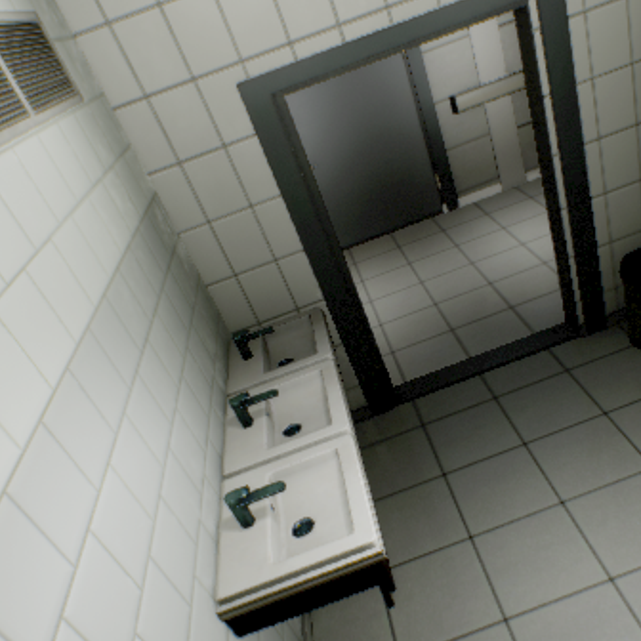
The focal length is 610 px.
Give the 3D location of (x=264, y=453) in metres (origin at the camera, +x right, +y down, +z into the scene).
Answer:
(-0.22, 0.56, 2.55)

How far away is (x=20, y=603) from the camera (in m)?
1.17

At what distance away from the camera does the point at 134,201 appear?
2.95 meters

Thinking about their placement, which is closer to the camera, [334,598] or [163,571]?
[163,571]

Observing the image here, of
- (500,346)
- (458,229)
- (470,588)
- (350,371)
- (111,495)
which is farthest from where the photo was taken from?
(458,229)

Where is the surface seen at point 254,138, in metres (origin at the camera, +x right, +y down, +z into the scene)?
(-0.32, -0.93, 3.34)

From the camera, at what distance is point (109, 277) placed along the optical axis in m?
2.28

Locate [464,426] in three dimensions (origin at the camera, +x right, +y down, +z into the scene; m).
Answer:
(0.92, 0.67, 3.70)

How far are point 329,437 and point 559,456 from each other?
148 centimetres

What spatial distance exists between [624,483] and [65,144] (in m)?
2.89

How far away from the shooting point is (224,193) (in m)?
3.44

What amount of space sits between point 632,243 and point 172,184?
2.81 metres

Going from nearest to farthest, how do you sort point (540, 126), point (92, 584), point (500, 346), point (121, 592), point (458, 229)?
point (92, 584), point (121, 592), point (540, 126), point (500, 346), point (458, 229)

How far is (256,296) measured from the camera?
371 cm

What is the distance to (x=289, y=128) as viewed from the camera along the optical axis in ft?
10.9

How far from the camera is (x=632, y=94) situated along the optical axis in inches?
134

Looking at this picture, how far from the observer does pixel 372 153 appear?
658 centimetres

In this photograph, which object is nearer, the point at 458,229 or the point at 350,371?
the point at 350,371

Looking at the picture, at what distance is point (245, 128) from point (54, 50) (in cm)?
93

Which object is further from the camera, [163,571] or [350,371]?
[350,371]

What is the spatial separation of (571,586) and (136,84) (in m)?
3.12

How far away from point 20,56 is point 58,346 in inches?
45.3

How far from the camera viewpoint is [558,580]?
2.57 metres
